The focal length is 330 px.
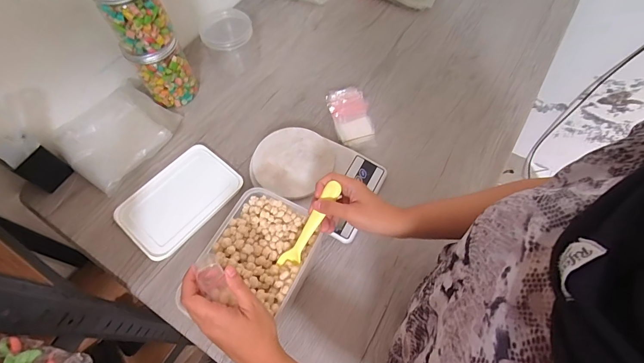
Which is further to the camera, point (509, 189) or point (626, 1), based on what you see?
point (626, 1)

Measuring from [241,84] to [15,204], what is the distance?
46.3 cm

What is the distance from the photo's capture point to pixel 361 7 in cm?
80.1

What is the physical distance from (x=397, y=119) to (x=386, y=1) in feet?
1.14

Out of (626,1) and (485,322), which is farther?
(626,1)

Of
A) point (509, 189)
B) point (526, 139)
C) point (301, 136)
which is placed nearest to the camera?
point (509, 189)

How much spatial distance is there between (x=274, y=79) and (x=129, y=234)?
396mm

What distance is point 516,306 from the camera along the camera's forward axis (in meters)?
0.22

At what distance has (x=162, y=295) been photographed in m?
0.51

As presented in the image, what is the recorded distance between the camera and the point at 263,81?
27.34 inches

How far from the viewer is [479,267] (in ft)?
0.83

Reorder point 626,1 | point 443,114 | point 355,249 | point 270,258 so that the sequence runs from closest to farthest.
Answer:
point 270,258
point 355,249
point 443,114
point 626,1

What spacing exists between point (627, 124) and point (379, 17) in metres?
0.86

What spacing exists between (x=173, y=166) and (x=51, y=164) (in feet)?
0.64

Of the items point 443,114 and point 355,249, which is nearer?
point 355,249

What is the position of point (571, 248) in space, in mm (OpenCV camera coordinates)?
(136, 36, 182)

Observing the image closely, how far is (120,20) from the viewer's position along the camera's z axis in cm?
49.4

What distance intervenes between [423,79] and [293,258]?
1.527 feet

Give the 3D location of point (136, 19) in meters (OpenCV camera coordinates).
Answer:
(-0.276, -0.242, 0.498)

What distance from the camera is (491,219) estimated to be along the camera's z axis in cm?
26.5

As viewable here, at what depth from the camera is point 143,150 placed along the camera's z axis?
22.38 inches

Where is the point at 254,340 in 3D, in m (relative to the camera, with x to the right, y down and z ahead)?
(-0.068, 0.160, 0.336)

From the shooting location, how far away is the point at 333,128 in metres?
0.64
